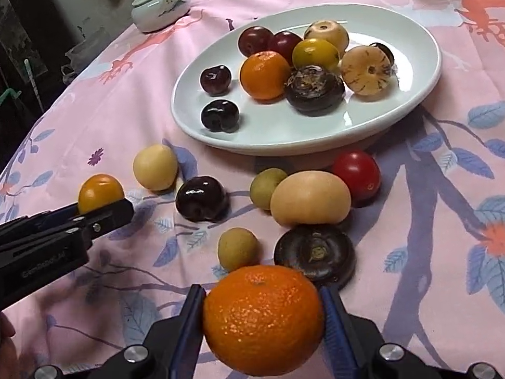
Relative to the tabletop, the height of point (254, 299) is 0.070 metres.
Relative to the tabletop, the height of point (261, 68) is 0.035 metres.
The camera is 0.166 metres above the tabletop.
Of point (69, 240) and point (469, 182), point (69, 240) is higher.
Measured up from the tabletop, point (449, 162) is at 0.000 metres.
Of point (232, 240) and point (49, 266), point (232, 240) is lower.
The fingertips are 0.045 metres off the tabletop.
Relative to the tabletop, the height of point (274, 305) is 0.069 metres.
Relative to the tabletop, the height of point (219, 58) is 0.017 metres.
